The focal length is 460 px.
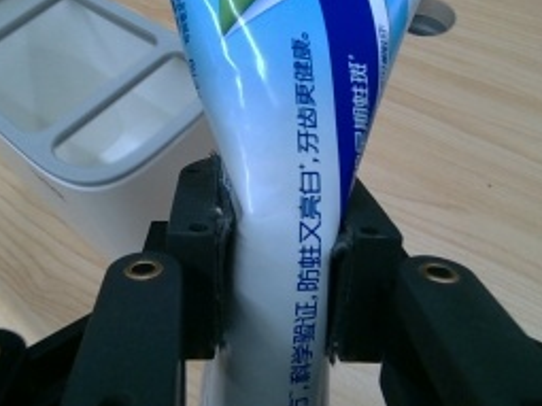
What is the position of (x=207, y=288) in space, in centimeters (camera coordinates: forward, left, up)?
(8.1, 1.1, -1.5)

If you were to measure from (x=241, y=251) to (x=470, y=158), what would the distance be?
0.242 metres

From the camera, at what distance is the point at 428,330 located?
67 mm

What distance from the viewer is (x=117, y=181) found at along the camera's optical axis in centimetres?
15.0

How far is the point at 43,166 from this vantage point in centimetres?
15.0

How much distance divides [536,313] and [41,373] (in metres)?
0.240

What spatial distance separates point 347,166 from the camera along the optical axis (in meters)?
0.084

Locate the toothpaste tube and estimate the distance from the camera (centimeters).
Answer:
(288, 141), 8.0 centimeters

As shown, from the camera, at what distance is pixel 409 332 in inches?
2.88

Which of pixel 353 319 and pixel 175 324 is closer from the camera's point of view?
pixel 175 324

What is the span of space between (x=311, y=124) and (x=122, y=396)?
0.170 feet

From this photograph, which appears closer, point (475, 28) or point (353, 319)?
point (353, 319)

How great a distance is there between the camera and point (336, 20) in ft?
0.266

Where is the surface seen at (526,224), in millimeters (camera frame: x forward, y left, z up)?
(265, -138, -11)

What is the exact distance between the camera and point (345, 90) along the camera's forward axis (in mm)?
82

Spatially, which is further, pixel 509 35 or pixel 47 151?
pixel 509 35

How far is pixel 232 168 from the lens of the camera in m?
0.083

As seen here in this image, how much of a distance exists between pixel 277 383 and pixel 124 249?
0.402ft
